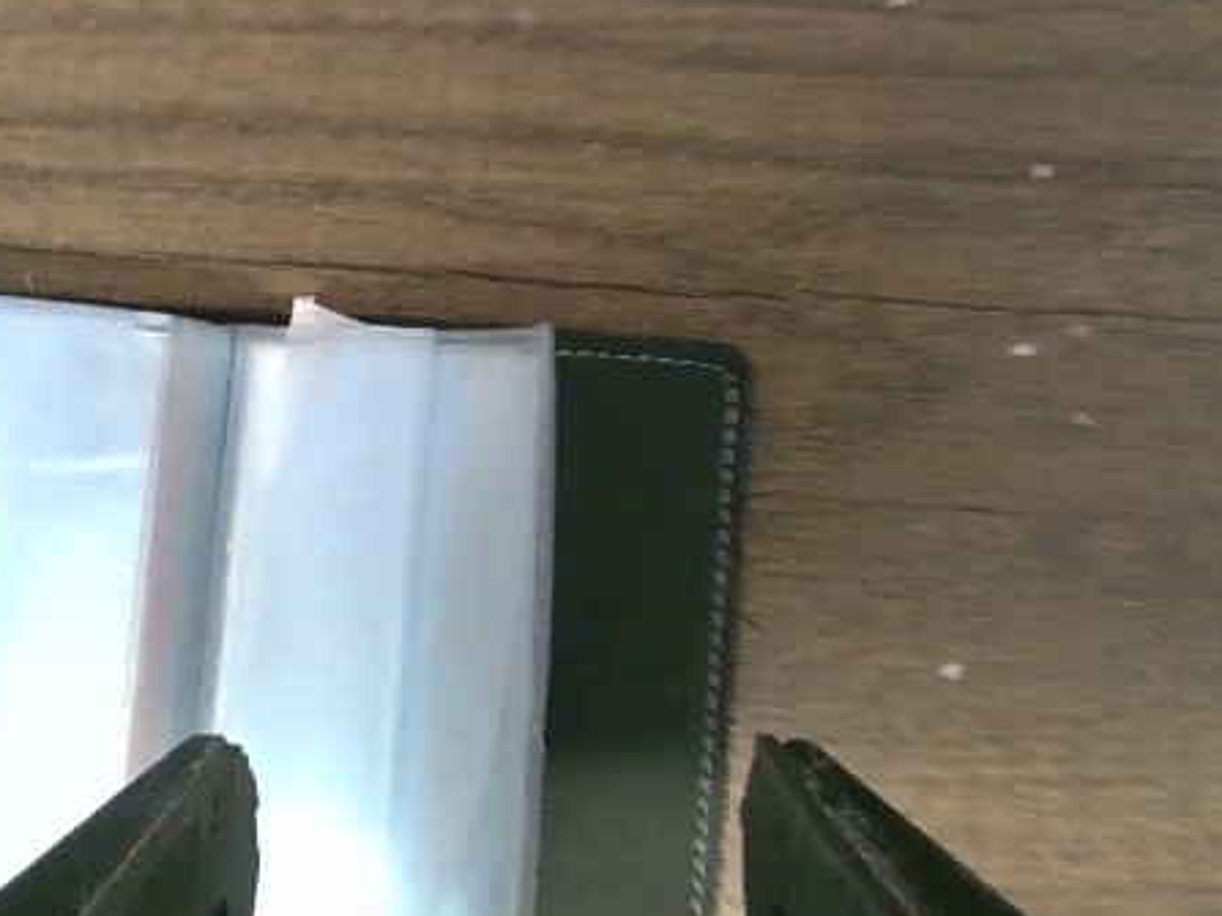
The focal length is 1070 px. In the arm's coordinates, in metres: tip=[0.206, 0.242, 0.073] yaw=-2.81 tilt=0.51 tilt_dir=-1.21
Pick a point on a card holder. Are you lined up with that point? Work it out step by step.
Card holder: at (649, 411)
Going straight down, the gripper lands at: (508, 697)
Error right in the image ≈ 0.020 m
Error up in the image ≈ 0.041 m
Image right, in the arm's axes = (cos(yaw), sin(yaw)) = (cos(-2.81), sin(-2.81)) = (-0.946, -0.326)
Image up, in the arm's axes = (-sin(yaw), cos(yaw)) = (0.326, -0.946)
Move = error right * image right + error up * image up = 0.020 * (-0.946, -0.326) + 0.041 * (0.326, -0.946) = (-0.006, -0.045) m
New position = tip + move = (0.206, 0.242) + (-0.006, -0.045) = (0.200, 0.197) m
Distance to move = sqrt((-0.006)^2 + (-0.045)^2) = 0.045 m
Lined up (within 0.02 m)? 0.045 >= 0.02, so no
